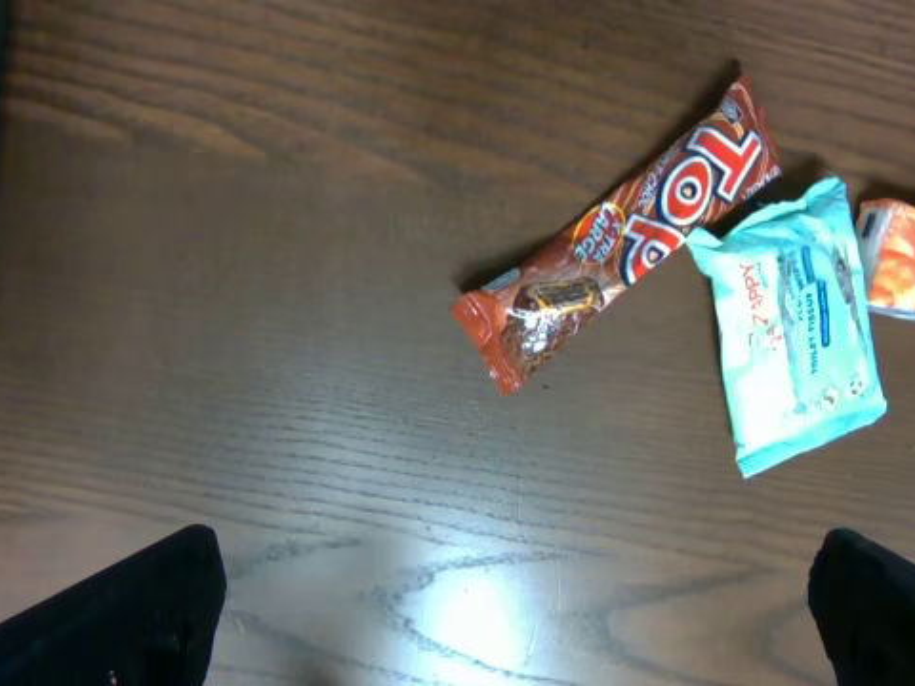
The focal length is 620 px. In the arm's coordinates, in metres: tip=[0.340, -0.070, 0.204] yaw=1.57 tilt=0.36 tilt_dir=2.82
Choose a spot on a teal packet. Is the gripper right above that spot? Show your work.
Teal packet: at (782, 267)
Spot straight below the gripper: (460, 363)
Gap right in the picture ~ 0.144 m
Gap up in the picture ~ 0.048 m
Picture right, in the arm's axes = (cos(yaw), sin(yaw)) = (cos(1.57), sin(1.57)) = (0.001, 1.000)
Picture up, in the arm's axes = (-sin(yaw), cos(yaw)) = (-1.000, 0.001)
Move = gap right * picture right + gap up * picture up = 0.144 * (0.001, 1.000) + 0.048 * (-1.000, 0.001) = (-0.048, 0.144) m
Target = tip + move = (0.340, -0.070) + (-0.048, 0.144) = (0.292, 0.074) m
Length of the move = sqrt((-0.048)**2 + 0.144**2) = 0.152 m
Lined up (within 0.02 m)? 0.152 >= 0.02, so no
